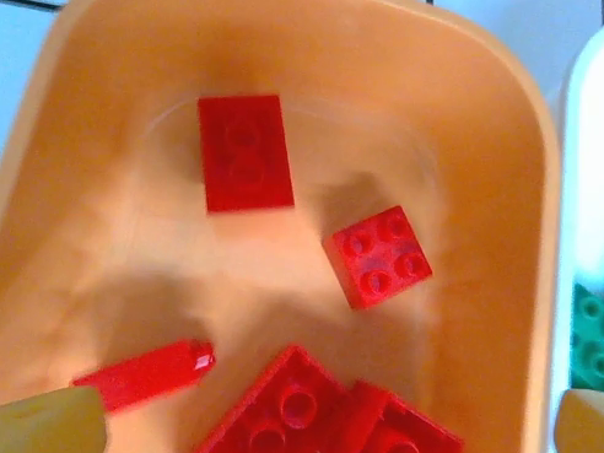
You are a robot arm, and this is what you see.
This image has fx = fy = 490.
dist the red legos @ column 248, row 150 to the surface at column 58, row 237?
They're about 7.2 cm apart.
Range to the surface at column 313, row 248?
About 20.5 cm from the camera.
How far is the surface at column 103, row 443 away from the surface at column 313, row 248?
My estimate is 12.2 cm.
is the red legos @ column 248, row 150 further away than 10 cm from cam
Yes
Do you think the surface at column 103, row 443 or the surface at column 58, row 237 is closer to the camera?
The surface at column 103, row 443 is nearer.
